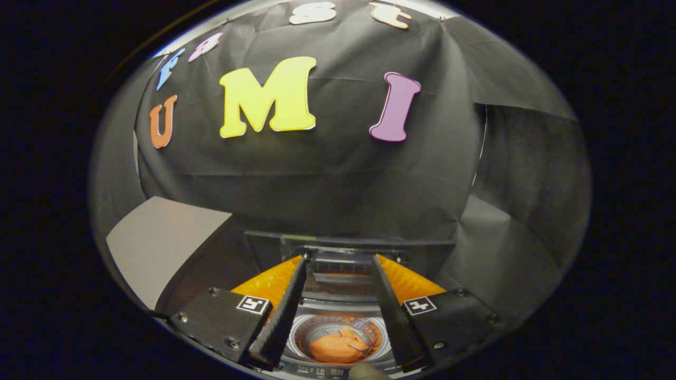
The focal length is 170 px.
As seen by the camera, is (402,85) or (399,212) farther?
(399,212)

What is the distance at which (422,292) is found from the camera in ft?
0.257

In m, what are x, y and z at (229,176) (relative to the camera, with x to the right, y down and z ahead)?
(-0.453, -0.074, 0.571)

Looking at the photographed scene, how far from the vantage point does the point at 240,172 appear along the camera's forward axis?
0.567m

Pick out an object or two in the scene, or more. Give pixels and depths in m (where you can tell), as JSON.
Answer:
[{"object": "washing machine", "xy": [338, 311]}, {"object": "lid", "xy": [348, 243], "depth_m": 0.224}, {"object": "clothes", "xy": [338, 347]}]

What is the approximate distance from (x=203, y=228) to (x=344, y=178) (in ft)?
1.623

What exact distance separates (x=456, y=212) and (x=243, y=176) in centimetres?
85.5

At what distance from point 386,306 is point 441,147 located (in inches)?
24.93

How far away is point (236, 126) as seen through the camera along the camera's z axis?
46.2 centimetres

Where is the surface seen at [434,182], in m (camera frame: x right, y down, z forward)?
(0.356, -0.044, 0.593)

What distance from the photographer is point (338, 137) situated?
21.17 inches

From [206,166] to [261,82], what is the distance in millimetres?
449

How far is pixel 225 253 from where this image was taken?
253 mm

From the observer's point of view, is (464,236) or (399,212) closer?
(464,236)

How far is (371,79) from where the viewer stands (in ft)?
1.417

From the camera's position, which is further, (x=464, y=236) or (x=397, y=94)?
(x=464, y=236)

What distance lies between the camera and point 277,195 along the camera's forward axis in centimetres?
63.3

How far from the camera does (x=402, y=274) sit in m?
0.107
